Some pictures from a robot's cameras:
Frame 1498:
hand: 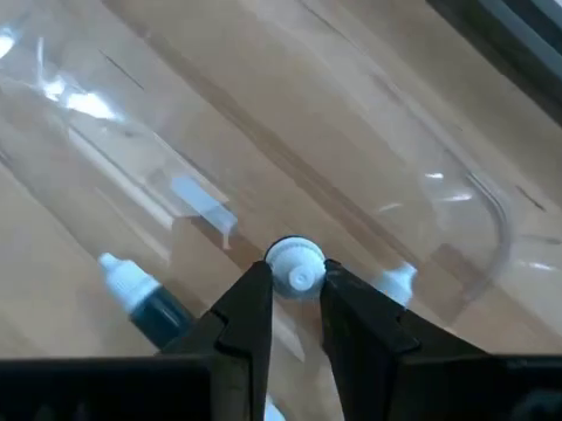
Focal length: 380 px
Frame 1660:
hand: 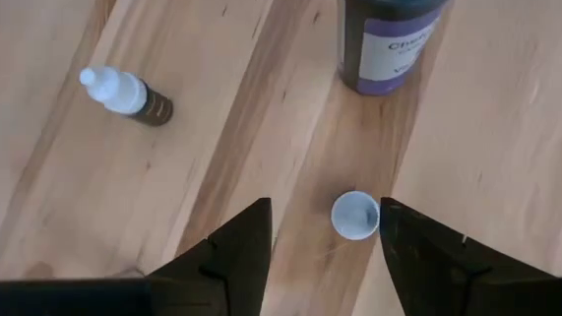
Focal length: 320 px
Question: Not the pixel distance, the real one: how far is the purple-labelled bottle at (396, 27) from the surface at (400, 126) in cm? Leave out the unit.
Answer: 6.6

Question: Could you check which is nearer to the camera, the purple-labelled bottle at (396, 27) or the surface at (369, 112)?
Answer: purple-labelled bottle at (396, 27)

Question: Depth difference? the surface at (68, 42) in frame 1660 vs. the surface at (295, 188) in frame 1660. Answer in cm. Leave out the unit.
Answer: 3.4

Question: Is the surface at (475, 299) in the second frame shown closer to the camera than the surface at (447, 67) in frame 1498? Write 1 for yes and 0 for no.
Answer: 1

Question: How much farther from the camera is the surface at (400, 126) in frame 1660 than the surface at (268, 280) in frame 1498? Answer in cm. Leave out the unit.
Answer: 5.7

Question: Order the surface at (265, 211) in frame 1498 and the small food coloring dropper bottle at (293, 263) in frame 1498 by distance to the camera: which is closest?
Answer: small food coloring dropper bottle at (293, 263) in frame 1498

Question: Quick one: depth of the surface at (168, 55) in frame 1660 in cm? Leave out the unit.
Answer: 17.4

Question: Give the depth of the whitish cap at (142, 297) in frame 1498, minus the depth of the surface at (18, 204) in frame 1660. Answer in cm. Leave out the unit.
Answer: -3.2

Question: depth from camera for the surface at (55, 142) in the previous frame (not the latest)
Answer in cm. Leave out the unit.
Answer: 16.3

